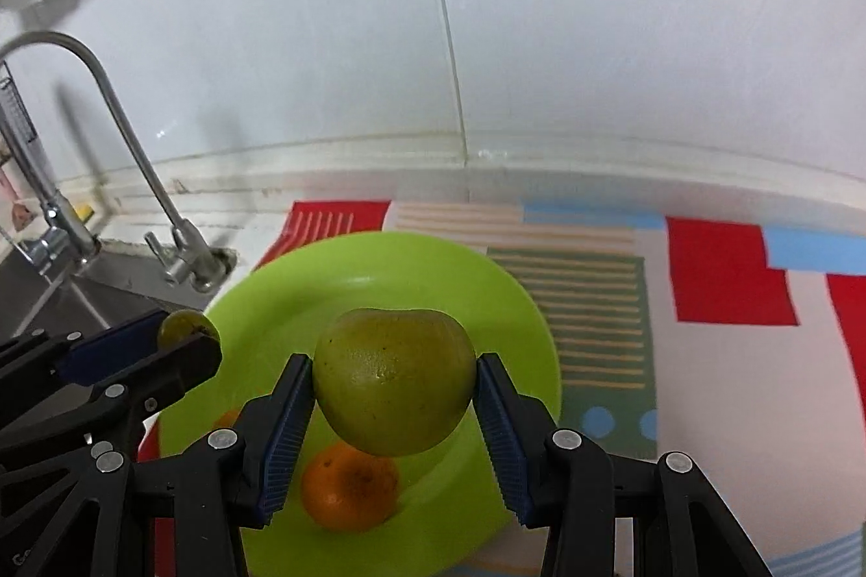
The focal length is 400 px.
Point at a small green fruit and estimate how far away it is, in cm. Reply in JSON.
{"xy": [393, 374], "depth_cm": 9.8}
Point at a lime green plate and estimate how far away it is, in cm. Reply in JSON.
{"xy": [274, 316], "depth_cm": 25.4}
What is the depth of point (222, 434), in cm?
7.5
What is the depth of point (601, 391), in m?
0.178
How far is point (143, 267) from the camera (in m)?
0.383
